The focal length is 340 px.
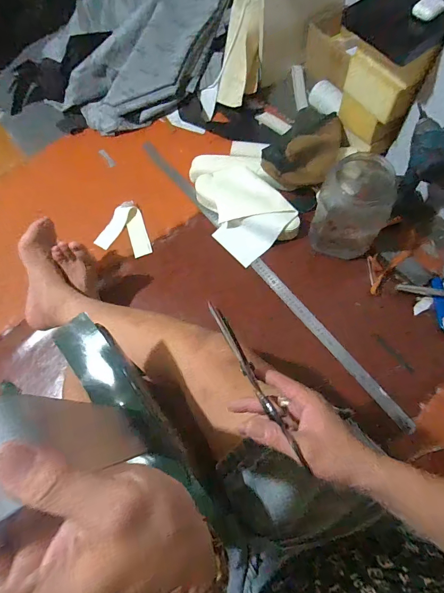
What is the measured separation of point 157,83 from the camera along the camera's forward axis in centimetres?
106.4

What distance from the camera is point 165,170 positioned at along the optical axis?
100.7 centimetres

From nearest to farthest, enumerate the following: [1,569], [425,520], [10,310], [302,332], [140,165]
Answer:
[1,569] → [425,520] → [302,332] → [10,310] → [140,165]

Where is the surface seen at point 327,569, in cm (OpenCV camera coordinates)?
(10.8, 27.9, 34.7)

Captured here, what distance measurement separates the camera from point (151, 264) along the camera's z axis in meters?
0.901

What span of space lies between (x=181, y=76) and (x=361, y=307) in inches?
34.39

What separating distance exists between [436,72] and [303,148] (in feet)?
0.957

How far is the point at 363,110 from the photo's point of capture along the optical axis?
2.745ft

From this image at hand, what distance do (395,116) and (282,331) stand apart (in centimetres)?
57.2

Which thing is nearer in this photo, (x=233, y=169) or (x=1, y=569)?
(x=1, y=569)

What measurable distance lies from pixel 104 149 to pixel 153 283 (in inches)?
18.78

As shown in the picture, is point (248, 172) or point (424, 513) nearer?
point (424, 513)

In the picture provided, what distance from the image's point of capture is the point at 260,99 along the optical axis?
1.046m

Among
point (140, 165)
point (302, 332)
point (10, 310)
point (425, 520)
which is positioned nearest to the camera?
point (425, 520)

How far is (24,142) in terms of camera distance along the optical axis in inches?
42.43

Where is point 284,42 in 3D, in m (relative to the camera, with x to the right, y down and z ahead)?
(0.186, -0.755, 1.021)

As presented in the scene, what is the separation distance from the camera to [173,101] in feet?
3.513

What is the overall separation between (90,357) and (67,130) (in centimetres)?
94.9

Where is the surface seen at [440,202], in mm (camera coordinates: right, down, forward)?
(557, -239, 872)

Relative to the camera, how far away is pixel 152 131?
1.071 m

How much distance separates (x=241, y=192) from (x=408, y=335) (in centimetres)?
53.1

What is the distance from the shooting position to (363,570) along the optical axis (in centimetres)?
33.7

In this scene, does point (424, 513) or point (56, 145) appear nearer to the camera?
point (424, 513)
